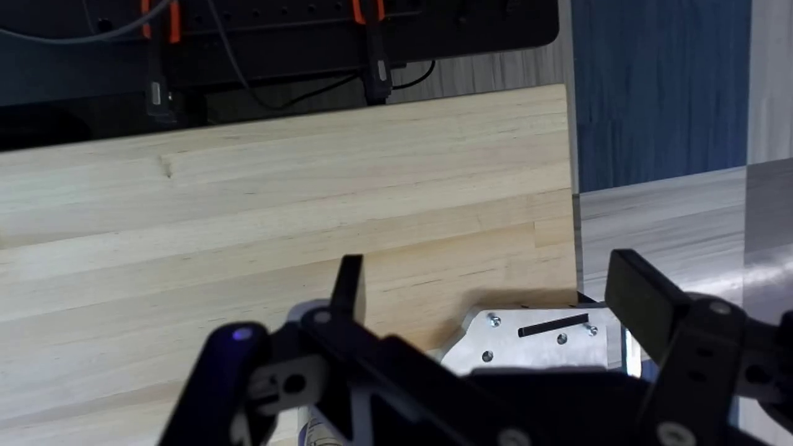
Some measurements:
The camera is 48.6 centimeters above the table.
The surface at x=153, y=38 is 1.8 centimeters above the table.
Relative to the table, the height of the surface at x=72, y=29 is 0.0 centimeters.
